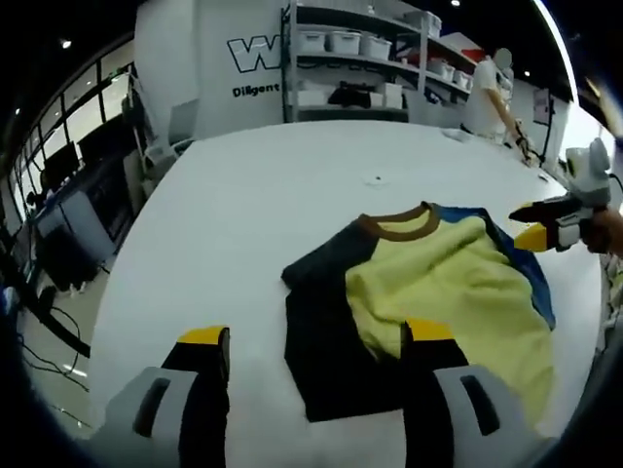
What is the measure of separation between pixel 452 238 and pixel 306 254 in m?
0.178

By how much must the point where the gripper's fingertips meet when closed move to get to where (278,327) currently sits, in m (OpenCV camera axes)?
(-0.029, 0.030, 0.040)

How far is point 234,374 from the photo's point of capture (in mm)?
128

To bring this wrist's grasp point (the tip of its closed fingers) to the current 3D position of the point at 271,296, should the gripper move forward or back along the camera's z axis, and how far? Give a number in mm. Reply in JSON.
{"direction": "forward", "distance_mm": 63}

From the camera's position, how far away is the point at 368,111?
2.207 metres

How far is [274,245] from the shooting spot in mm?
240

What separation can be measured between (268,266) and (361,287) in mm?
103

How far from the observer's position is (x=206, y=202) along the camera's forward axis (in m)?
0.318

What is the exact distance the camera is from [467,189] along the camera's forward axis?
363 mm

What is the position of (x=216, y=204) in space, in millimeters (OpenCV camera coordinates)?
(-164, -49, 312)

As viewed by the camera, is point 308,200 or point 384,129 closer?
point 308,200

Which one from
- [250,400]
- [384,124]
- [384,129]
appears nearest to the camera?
[250,400]

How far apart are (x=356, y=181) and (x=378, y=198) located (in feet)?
0.201

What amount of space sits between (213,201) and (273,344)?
0.261 m

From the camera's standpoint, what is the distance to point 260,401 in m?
0.113

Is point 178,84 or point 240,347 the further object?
point 178,84

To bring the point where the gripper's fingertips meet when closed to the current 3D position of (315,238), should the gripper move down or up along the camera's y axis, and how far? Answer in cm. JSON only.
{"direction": "up", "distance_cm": 4.5}

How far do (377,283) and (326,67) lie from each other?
2.680 metres

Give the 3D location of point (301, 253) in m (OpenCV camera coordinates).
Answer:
(-0.016, 0.022, 0.229)

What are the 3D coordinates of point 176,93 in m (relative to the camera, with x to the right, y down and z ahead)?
(-1.358, -1.371, 1.310)

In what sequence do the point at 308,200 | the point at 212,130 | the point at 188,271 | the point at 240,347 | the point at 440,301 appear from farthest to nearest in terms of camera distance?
1. the point at 212,130
2. the point at 308,200
3. the point at 188,271
4. the point at 440,301
5. the point at 240,347

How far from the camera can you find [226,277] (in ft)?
0.666

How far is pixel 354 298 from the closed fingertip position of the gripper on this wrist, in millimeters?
55

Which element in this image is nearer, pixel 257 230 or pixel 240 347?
pixel 240 347

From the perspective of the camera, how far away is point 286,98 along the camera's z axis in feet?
6.488

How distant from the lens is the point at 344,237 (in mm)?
232

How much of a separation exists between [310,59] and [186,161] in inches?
87.02
